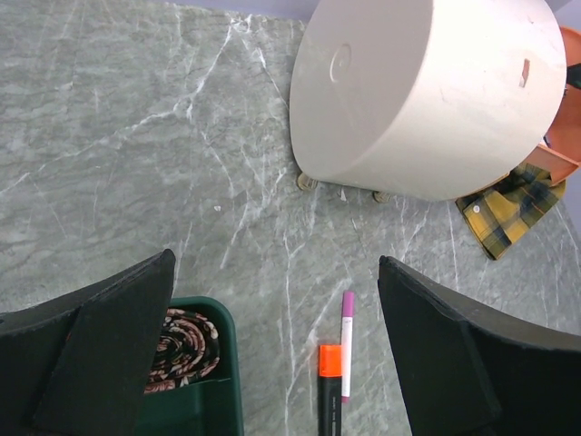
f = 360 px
Query: Which has the larger depth value, pixel (116, 94) or pixel (167, 364)?
Result: Pixel (116, 94).
Query: Is the distance from the camera to pixel (493, 396) smaller than the distance from the camera to pixel (409, 113)?
Result: Yes.
Query: How far does the camera sit from pixel (15, 51)?
Result: 342 mm.
Query: How far away from the viewer does pixel (243, 279) sit?
Result: 385 mm.
